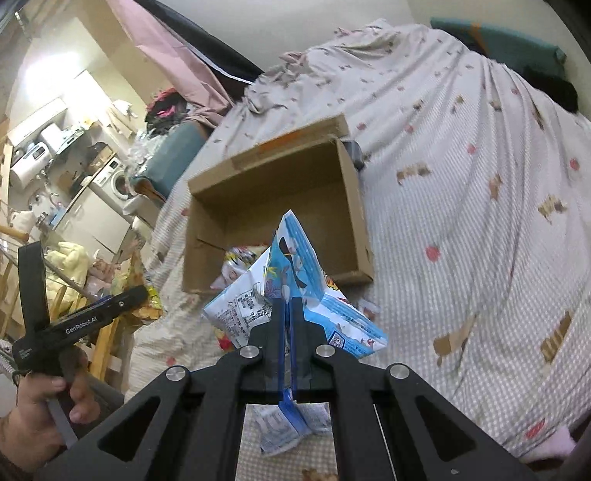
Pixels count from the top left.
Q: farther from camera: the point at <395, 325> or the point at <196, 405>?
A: Farther: the point at <395, 325>
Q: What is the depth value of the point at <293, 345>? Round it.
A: That's 3 inches.
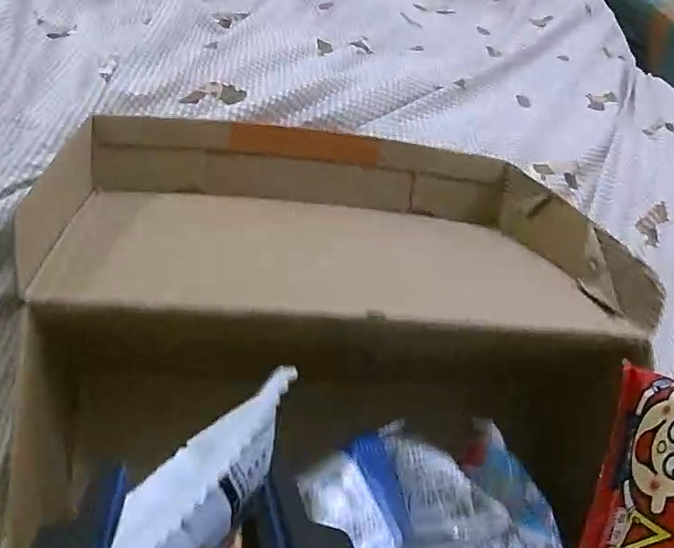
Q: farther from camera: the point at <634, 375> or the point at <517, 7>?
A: Farther: the point at <517, 7>
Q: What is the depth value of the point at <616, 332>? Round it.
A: That's 10 inches.
